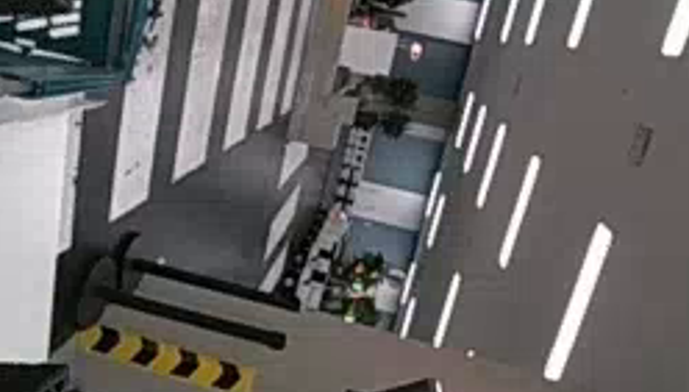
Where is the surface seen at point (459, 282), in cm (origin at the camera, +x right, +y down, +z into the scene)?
(164.5, 124.6, 890.3)

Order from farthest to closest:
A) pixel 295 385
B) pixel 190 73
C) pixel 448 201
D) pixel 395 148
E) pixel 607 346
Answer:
pixel 395 148, pixel 448 201, pixel 607 346, pixel 190 73, pixel 295 385

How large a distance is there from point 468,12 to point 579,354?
496.19 inches

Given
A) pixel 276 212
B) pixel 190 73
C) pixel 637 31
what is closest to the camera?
pixel 190 73

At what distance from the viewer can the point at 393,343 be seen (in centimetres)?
321.5

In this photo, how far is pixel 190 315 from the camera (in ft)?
8.254

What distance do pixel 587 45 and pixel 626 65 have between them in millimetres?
1222

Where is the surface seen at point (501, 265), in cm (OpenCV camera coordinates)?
(171.9, 76.8, 683.8)

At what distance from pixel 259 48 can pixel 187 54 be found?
1.508m

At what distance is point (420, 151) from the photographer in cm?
1639.6

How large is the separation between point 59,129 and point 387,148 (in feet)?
52.746

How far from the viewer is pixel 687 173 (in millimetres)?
3366

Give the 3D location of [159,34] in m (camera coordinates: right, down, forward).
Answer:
(-0.836, -0.729, 2.652)

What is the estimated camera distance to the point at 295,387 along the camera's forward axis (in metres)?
2.667

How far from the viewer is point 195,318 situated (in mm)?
2503

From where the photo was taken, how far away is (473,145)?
1094.1 centimetres

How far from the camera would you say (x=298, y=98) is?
22.234ft

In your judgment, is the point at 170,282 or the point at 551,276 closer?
the point at 170,282

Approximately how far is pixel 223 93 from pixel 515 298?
3.574m

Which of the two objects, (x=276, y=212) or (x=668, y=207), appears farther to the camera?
(x=276, y=212)

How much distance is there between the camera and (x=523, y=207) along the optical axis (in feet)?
21.401

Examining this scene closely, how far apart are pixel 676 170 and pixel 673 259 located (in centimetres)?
53.7

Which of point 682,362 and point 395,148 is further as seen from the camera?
point 395,148
